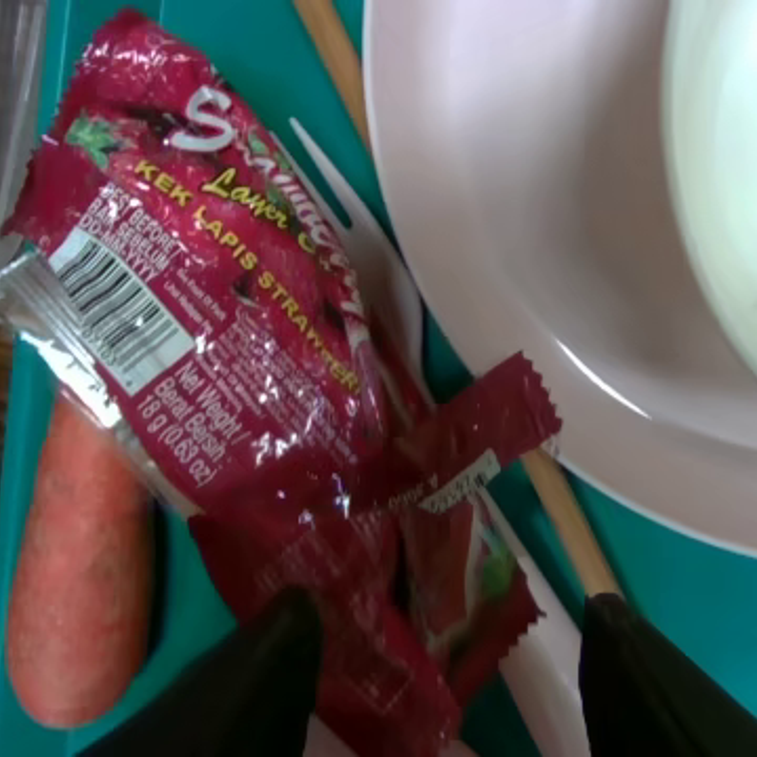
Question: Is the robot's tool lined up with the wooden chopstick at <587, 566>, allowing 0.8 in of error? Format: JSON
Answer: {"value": false}

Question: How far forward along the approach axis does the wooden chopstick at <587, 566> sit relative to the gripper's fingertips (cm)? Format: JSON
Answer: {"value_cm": 4.4}

